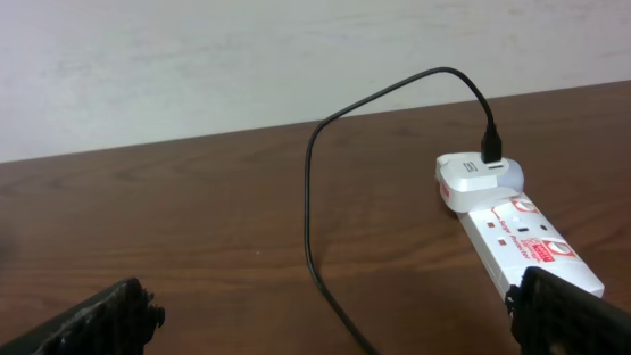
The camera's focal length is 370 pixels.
If the items were numbered upward starting from the bottom of the picture, which of the socket @ (526, 238) or the white adapter @ (479, 178) gets the smaller number? Answer: the socket
Discarding the one that sits higher in the picture, which of the socket @ (526, 238) or the white adapter @ (479, 178) is kept? Answer: the socket
When the gripper slides sideways to push the socket @ (526, 238), which side of the gripper leads, left or right, from the camera's view? Answer: right
